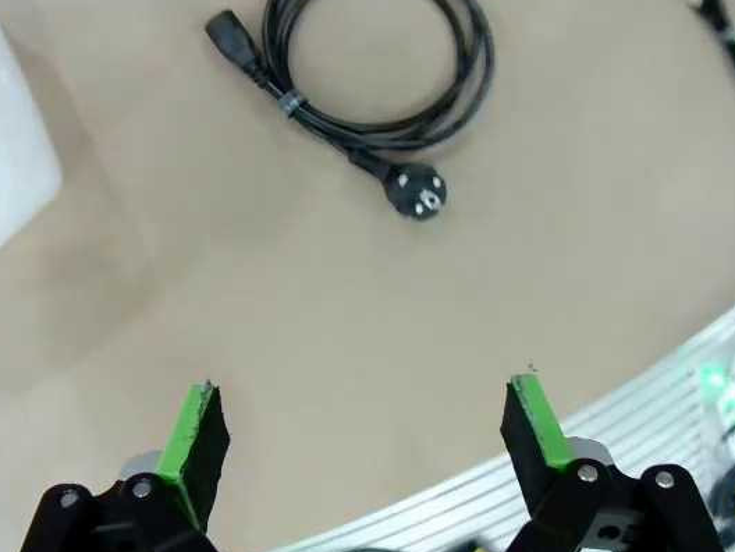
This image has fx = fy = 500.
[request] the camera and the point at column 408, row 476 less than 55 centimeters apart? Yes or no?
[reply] Yes.
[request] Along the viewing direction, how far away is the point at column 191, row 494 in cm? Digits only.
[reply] 10.5
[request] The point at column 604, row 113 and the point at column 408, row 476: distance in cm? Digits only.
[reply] 33.3
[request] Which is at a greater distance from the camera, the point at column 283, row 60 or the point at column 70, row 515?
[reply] point at column 283, row 60
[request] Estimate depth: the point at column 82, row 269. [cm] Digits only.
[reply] 33.7
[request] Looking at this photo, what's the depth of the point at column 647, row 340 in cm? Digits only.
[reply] 39.8
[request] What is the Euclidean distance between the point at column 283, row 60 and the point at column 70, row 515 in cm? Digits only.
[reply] 30.1
